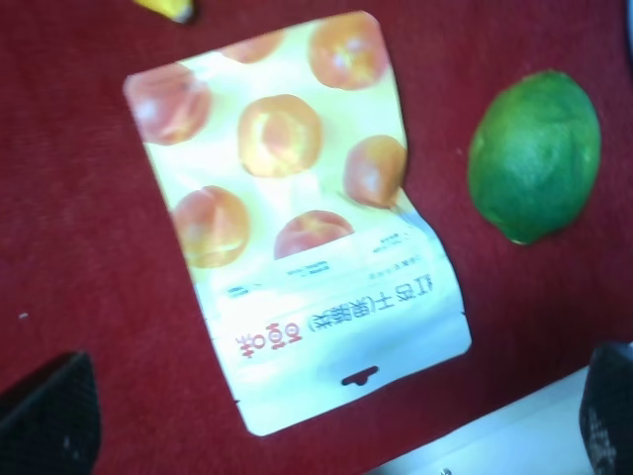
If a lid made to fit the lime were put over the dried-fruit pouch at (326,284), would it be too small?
yes
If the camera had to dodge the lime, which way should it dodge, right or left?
left
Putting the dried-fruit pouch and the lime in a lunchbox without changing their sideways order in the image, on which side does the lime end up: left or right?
right
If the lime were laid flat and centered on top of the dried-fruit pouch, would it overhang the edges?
no
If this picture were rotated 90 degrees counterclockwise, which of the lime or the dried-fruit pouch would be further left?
the lime
